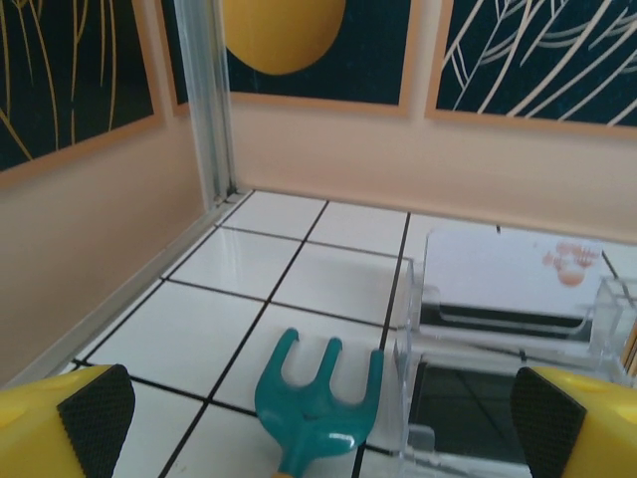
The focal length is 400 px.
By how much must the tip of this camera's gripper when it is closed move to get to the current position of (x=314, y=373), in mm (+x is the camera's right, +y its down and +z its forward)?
(-3, 56, 173)

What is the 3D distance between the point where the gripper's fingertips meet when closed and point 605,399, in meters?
0.06

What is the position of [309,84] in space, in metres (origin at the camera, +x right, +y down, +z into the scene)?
(-0.009, -0.188, 0.470)

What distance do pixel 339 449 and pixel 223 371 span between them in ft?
0.33

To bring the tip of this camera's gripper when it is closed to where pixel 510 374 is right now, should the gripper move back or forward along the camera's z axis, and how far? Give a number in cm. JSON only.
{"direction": "forward", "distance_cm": 8.4}

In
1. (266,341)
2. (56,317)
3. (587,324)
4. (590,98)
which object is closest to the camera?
(587,324)

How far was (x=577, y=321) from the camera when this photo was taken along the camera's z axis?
0.20 m

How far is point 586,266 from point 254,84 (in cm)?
41.8

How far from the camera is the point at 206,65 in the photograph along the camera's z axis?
46.3cm

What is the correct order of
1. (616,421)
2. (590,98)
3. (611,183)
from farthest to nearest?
(611,183), (590,98), (616,421)

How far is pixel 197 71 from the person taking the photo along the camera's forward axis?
0.46 meters

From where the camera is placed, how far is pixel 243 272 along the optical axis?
1.197 ft

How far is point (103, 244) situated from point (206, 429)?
8.62 inches

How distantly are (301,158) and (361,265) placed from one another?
20.5 cm

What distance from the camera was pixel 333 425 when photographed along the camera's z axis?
0.696 feet

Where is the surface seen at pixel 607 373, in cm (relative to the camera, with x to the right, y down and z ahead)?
(13.7, 6.2, 18.3)

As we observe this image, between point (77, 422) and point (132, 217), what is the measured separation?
1.190 ft

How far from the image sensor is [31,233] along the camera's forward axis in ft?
0.99

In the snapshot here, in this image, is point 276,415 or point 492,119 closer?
point 276,415

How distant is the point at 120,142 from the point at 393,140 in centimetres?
30.0

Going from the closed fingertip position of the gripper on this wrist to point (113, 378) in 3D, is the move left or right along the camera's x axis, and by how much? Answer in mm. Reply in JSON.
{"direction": "left", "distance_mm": 47}

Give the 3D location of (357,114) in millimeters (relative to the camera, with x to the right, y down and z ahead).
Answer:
(49, -152, 470)

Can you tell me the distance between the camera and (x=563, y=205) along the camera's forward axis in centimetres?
44.9

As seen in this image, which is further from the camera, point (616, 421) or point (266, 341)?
point (266, 341)

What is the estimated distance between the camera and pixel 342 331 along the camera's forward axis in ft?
0.99

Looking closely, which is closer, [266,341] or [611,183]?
[266,341]

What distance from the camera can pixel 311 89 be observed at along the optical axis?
0.47 m
